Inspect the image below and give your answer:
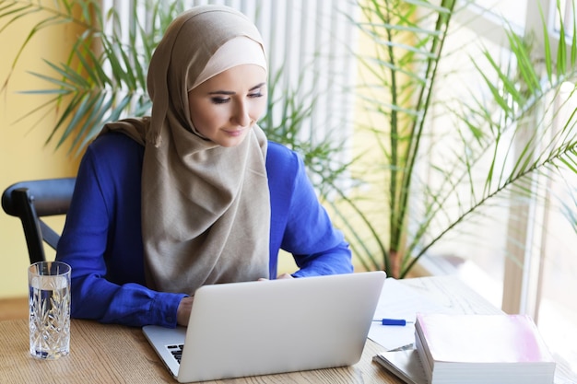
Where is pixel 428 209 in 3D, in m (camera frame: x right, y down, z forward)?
(0.49, 0.06, 2.94)

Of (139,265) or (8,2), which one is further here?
(8,2)

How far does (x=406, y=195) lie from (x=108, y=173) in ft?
4.91

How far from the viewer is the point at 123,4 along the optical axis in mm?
3289

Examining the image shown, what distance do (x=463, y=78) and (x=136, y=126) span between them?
1.96m

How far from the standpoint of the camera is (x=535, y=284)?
312 cm

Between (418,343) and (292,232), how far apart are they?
1.88 ft

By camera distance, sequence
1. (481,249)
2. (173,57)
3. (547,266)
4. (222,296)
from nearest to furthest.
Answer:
(222,296), (173,57), (547,266), (481,249)

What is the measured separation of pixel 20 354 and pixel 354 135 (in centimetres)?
262

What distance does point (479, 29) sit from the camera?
3.38m

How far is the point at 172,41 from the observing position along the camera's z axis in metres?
1.83

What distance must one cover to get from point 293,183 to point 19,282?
2.01m

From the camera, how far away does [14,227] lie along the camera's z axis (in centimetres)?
353

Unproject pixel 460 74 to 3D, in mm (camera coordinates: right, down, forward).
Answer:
(724, -497, 3564)

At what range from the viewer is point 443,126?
12.6 feet

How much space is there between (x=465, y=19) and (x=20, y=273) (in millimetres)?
2134

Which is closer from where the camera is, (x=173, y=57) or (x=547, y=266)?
(x=173, y=57)

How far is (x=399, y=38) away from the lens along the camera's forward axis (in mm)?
3891

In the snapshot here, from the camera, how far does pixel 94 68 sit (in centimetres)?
303

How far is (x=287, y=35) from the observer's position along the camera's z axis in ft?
11.8

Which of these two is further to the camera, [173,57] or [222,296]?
[173,57]

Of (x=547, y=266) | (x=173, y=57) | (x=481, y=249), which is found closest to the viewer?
(x=173, y=57)

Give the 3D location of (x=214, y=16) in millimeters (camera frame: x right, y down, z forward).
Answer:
(-157, -374, 1797)
